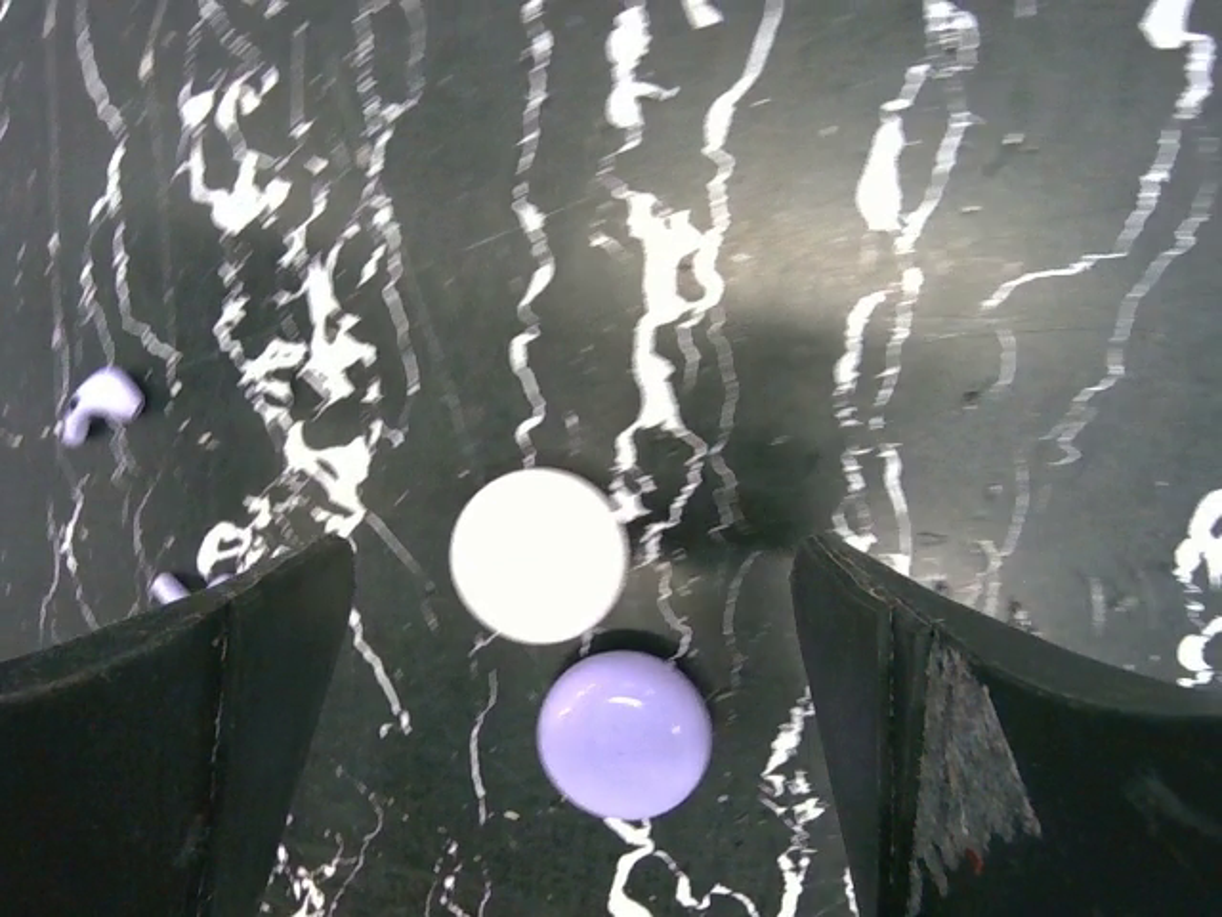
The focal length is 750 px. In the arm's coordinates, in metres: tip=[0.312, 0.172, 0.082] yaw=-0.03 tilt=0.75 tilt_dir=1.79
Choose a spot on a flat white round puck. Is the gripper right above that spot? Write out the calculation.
Flat white round puck: at (539, 554)
Spot straight below the gripper: (630, 488)
Gap right in the picture ≈ -0.023 m
Gap up in the picture ≈ -0.017 m
Picture right, in the arm's axes = (cos(yaw), sin(yaw)) = (cos(-0.03), sin(-0.03)) = (1.000, -0.030)
Picture up, in the arm's axes = (-sin(yaw), cos(yaw)) = (0.030, 1.000)
Move = gap right × picture right + gap up × picture up = -0.023 × (1.000, -0.030) + (-0.017) × (0.030, 1.000) = (-0.024, -0.016) m
Goal = tip + move = (0.312, 0.172) + (-0.024, -0.016) = (0.288, 0.156) m
Distance to move = √((-0.024)² + (-0.016)²) = 0.029 m
Lined up (within 0.02 m)? 0.029 ≥ 0.02, so no
